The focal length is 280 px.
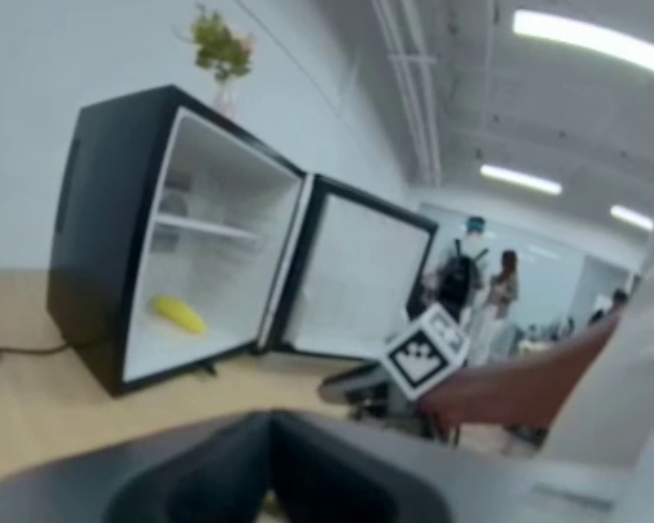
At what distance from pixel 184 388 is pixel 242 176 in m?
0.52

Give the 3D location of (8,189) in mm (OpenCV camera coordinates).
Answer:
(-915, -229, 506)

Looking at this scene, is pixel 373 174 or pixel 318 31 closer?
pixel 318 31

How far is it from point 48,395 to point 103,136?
0.43 metres

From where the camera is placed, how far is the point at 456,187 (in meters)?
4.97

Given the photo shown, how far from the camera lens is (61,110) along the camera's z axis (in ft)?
1.92

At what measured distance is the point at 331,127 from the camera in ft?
7.14

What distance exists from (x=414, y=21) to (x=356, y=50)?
70.1cm

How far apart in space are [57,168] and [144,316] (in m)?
0.61

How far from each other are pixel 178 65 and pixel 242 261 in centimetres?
90.0

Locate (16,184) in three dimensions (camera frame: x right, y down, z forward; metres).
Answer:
(-0.901, -0.248, 0.523)

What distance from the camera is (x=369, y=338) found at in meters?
0.81

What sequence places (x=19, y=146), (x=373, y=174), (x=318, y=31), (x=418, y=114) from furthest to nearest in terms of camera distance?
(x=373, y=174) > (x=418, y=114) > (x=318, y=31) > (x=19, y=146)

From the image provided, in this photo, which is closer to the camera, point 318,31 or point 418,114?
point 318,31

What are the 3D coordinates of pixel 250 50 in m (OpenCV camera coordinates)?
(-0.156, -0.496, 0.559)

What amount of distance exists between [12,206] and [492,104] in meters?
4.79

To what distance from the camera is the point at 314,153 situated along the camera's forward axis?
2032mm

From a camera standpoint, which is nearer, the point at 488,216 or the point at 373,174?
the point at 373,174

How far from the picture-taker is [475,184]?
483.1 cm

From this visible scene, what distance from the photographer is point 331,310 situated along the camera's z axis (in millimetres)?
732

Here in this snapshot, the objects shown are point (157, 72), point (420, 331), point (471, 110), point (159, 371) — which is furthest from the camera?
point (471, 110)

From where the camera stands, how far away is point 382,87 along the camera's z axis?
9.761 feet

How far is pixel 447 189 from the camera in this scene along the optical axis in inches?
198.40
